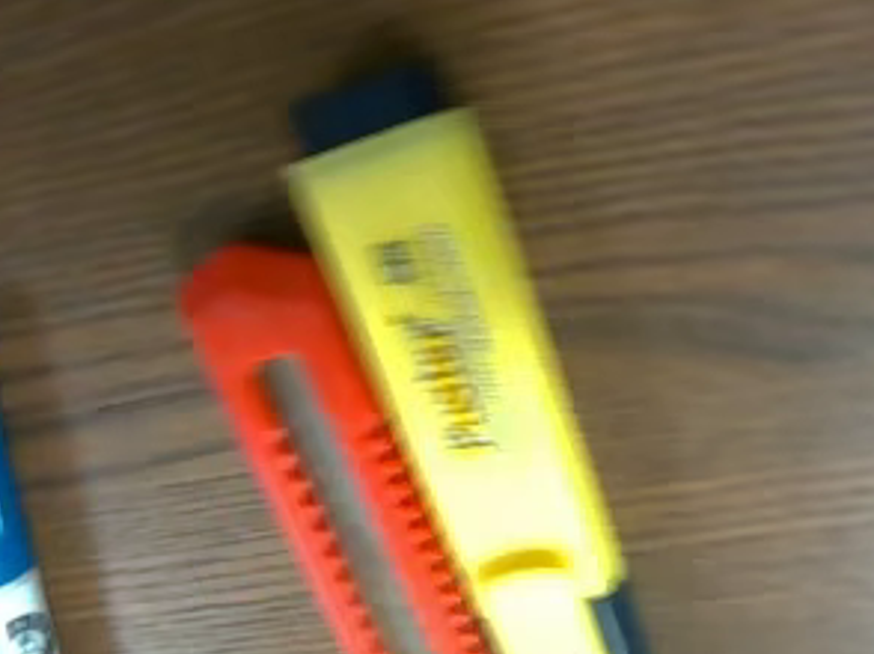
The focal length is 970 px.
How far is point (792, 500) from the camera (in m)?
0.15
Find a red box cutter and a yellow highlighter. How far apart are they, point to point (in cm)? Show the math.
Red box cutter: pixel (260, 304), depth: about 14.3 cm
Yellow highlighter: pixel (390, 182), depth: about 12.9 cm
Gap across the image: about 2.7 cm
Depth gap = 14.3 - 12.9 = 1.4 cm
Straight-line distance = sqrt(gap across the image^2 + depth gap^2) = sqrt(2.7^2 + 1.4^2) = 3.0 cm
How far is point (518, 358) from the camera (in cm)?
13.7
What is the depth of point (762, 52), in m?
0.13
